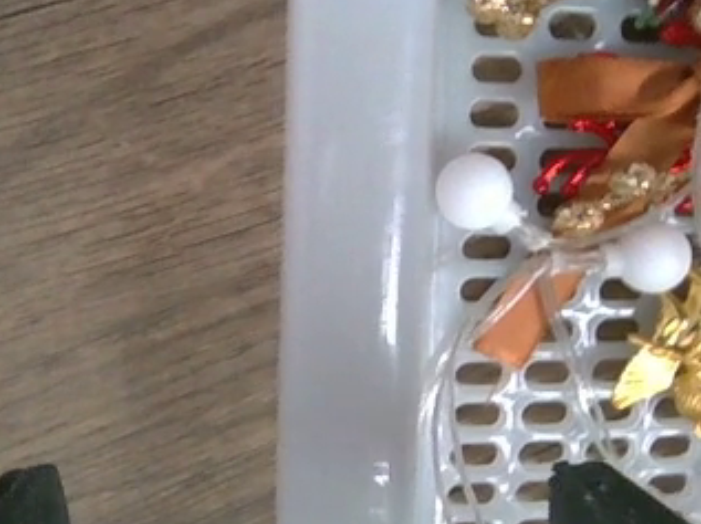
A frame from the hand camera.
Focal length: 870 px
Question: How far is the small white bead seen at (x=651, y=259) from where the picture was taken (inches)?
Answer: It's 7.0 in away.

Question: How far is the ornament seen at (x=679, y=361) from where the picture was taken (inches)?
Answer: It's 7.4 in away.

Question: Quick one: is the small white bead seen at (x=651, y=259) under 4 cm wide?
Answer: yes

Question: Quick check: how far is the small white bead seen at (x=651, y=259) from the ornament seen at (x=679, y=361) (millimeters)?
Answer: My estimate is 27 mm.

